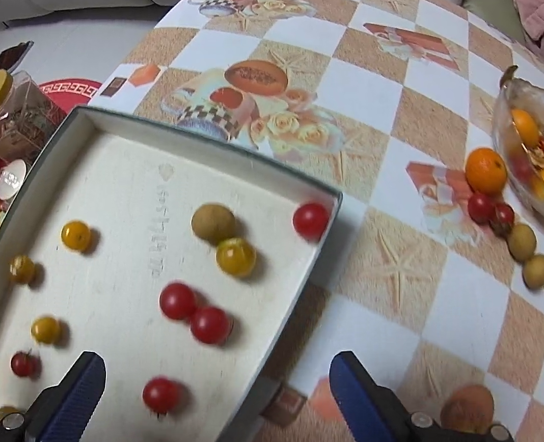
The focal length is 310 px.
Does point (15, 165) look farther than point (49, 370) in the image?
Yes

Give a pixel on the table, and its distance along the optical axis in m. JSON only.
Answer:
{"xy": [418, 280], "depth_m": 0.187}

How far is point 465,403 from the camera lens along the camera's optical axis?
0.518ft

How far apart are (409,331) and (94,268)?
213 mm

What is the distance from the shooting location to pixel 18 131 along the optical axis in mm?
353

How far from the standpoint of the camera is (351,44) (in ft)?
0.857

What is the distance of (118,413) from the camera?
0.505 ft

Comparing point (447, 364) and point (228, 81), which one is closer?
point (447, 364)

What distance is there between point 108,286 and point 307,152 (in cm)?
16.5

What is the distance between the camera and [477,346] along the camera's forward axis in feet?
0.561

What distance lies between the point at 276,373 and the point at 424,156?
18.7cm

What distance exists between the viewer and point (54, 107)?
0.442 m

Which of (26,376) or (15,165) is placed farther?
(15,165)

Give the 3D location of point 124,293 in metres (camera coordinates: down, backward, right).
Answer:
(0.045, -0.182, -0.095)

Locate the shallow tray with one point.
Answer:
(277, 331)

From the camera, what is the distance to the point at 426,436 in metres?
0.065

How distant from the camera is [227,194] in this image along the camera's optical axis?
0.206 meters

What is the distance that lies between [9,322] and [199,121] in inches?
8.80

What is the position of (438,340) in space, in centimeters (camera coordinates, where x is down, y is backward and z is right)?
(7.1, -17.4, 11.2)
